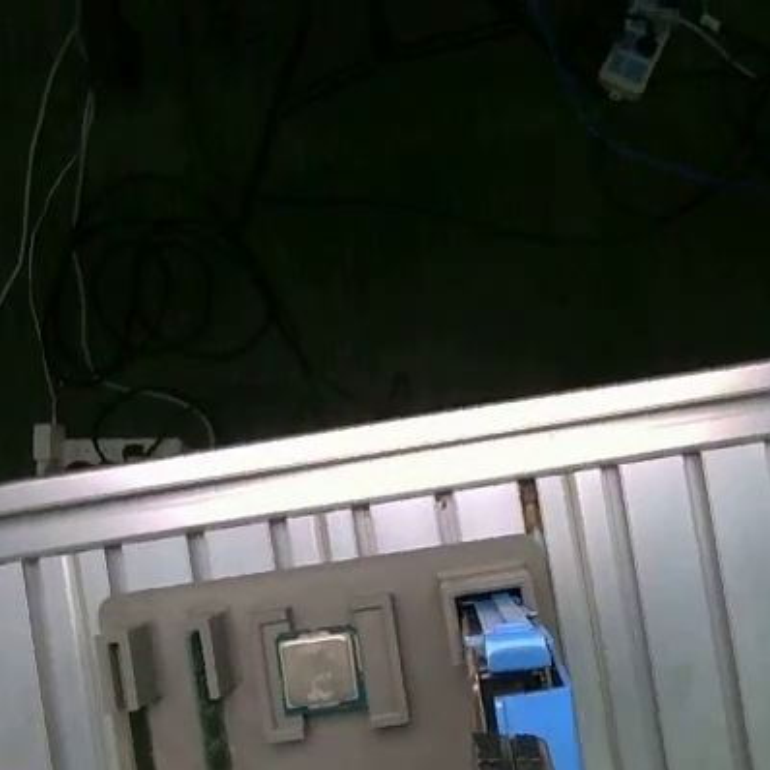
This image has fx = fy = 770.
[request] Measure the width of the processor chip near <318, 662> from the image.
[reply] Approx. 3.5 cm
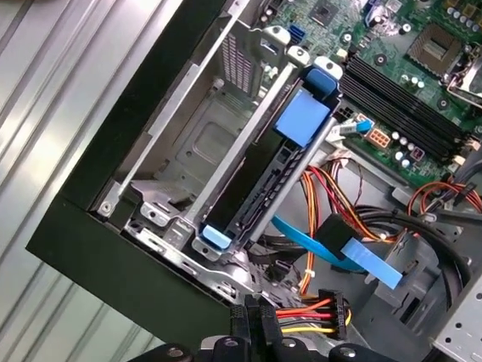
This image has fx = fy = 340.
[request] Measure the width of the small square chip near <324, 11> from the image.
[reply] Approx. 2.1 cm
